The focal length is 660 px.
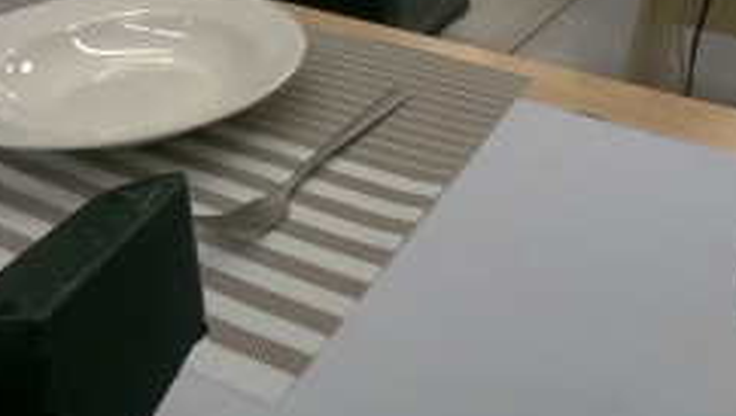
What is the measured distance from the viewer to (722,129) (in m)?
0.412

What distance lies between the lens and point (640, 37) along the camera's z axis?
1.508 metres

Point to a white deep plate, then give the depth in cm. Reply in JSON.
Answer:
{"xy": [107, 62], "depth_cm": 44.8}

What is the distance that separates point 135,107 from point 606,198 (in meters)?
0.274

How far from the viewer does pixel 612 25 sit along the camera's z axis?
7.598 ft

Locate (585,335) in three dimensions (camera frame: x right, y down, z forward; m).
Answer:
(0.089, 0.052, 0.261)

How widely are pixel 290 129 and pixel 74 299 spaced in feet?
1.074

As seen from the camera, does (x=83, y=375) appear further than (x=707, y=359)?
No

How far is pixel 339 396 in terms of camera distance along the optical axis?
0.243 m

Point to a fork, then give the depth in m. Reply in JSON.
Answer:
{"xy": [308, 165], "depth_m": 0.354}

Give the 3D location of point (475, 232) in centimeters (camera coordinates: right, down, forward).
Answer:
(5.2, 1.2, 31.5)

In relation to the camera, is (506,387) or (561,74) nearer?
(506,387)

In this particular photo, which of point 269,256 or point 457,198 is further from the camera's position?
point 457,198

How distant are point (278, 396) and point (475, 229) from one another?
127 mm

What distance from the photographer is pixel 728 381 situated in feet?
0.786

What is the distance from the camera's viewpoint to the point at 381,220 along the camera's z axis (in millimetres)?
324

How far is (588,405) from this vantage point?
0.768ft

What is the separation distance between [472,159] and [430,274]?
98mm

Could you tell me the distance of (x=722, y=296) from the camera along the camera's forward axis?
0.903 ft
